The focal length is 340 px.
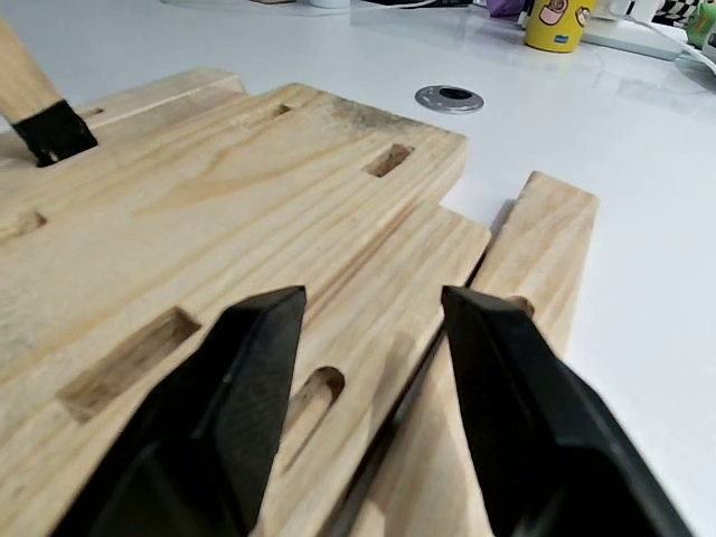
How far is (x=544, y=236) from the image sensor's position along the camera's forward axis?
0.141 meters

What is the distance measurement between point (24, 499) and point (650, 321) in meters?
0.201

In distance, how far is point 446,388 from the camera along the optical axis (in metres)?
0.097

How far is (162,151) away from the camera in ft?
0.537

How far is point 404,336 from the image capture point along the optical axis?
4.19 inches

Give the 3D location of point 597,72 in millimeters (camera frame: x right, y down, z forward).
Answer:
(261, -236, 374)

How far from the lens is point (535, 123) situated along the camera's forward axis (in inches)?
10.46

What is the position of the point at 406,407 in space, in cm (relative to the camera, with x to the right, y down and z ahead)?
(1.3, 3.5, 9.7)

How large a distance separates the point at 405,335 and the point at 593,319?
84mm

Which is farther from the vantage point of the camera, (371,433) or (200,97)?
(200,97)

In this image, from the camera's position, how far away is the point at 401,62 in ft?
1.172

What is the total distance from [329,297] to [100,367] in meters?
0.066

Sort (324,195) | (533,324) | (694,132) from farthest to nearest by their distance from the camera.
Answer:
(694,132)
(324,195)
(533,324)

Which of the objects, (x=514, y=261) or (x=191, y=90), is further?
(x=191, y=90)

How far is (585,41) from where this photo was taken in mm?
474

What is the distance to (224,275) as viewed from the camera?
114mm

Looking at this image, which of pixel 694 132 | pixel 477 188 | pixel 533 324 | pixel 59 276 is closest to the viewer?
pixel 533 324

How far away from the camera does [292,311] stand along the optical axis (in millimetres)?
88

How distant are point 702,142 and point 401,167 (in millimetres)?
273

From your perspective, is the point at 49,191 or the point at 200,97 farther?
the point at 200,97

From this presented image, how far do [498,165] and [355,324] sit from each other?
6.62 inches

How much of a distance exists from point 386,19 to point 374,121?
41.8cm

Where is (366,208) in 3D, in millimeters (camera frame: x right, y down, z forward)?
(2, -32, 143)
